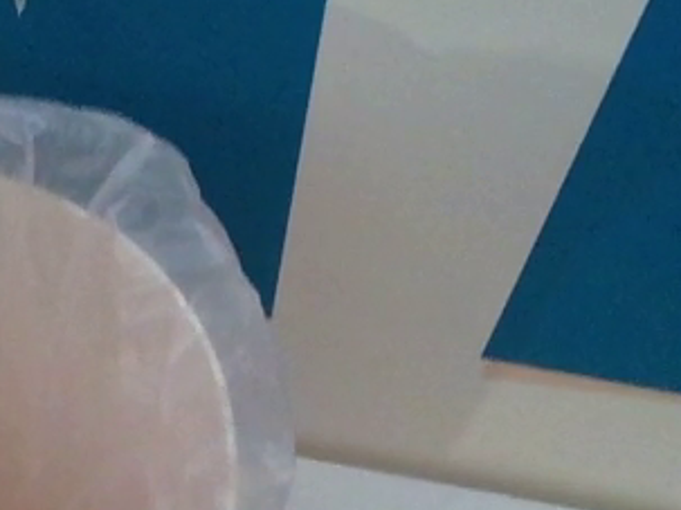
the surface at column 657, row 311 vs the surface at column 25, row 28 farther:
The surface at column 657, row 311
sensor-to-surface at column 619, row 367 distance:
20.5 in
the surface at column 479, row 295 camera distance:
19.3 in
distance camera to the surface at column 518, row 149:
16.6 in
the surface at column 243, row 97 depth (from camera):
16.3 in
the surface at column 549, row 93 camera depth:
15.8 in
